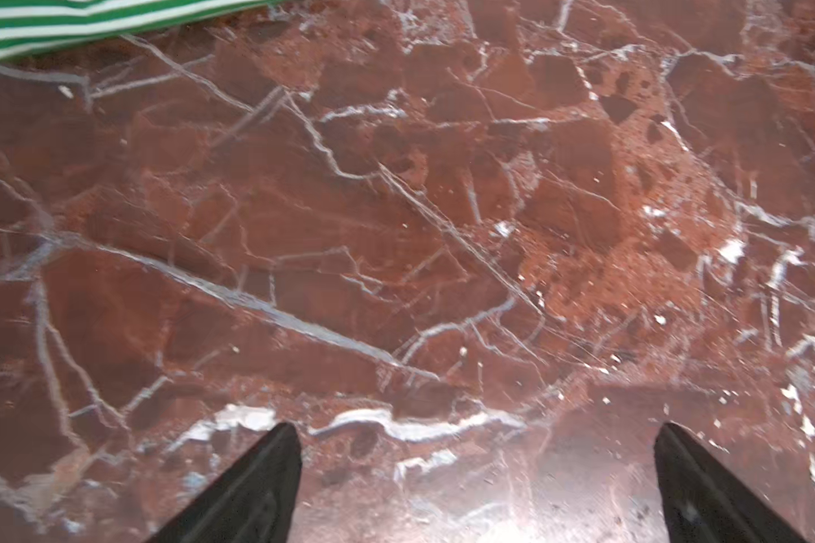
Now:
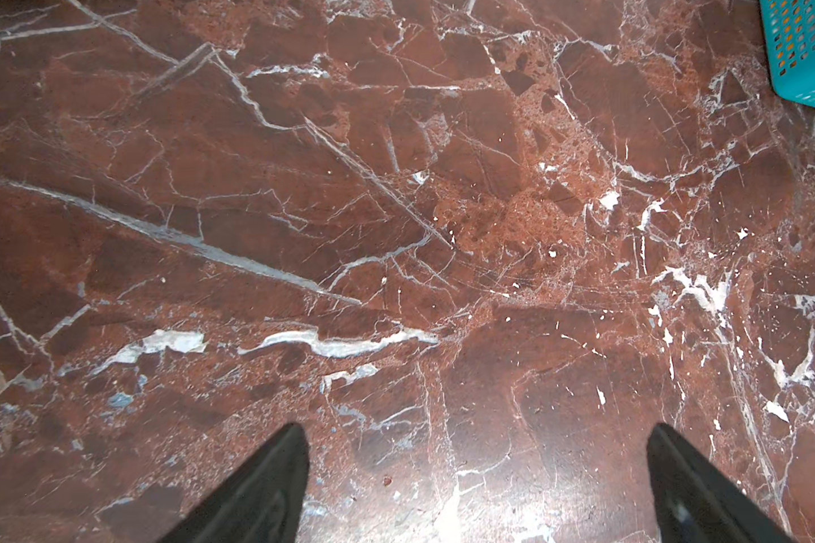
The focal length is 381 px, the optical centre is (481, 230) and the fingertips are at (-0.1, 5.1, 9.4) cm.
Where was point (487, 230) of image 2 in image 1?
[581, 290]
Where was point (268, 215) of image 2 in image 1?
[341, 276]
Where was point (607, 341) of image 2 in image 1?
[729, 430]
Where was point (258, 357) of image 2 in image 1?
[329, 437]
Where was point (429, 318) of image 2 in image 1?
[514, 396]
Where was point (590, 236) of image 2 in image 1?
[706, 296]
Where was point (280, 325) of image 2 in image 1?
[352, 402]
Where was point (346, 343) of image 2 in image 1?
[422, 425]
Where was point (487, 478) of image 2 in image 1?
out of view
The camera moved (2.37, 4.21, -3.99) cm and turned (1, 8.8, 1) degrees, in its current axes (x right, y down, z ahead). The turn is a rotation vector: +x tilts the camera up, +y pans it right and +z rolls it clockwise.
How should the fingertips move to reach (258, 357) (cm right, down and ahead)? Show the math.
Same point in image 1: (329, 437)
Lens distortion: small
With the camera's turn undone = (329, 437) rotated by (-1, -8.8, -1) degrees = (258, 466)
Shift in y = 466 − 357 = 109 px
Pixels from centre = 466 − 230 = 236 px
Depth = (focal length × move down − pixels from centre × move ahead) ÷ shift = (381 × 4.21 − 236 × (-3.99)) ÷ 109 = (1604.01 − (-941.64)) ÷ 109 = 2545.65 ÷ 109 = 23.4 cm
Right of the camera ≈ -13.8 cm
Down from the camera ≈ 7.2 cm
Offset = (right, down, depth) − fingertips = (-13.8, 7.2, 23.4) − (-0.1, 5.1, 9.4) = (-13.7, 2.1, 14.0) cm
Would closing now pinch that exact spot? no
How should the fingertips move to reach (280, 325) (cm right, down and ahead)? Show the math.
Same point in image 1: (352, 402)
Lens distortion: small
With the camera's turn undone = (352, 402) rotated by (-1, -8.8, -1) degrees = (285, 425)
Shift in y = 425 − 325 = 100 px
Pixels from centre = 425 − 230 = 195 px
Depth = (focal length × move down − pixels from centre × move ahead) ÷ shift = (381 × 4.21 − 195 × (-3.99)) ÷ 100 = (1604.01 − (-778.05)) ÷ 100 = 2382.06 ÷ 100 = 23.8 cm
Right of the camera ≈ -12.6 cm
Down from the camera ≈ 5.6 cm
Offset = (right, down, depth) − fingertips = (-12.6, 5.6, 23.8) − (-0.1, 5.1, 9.4) = (-12.5, 0.5, 14.4) cm
Would closing now pinch that exact spot? no
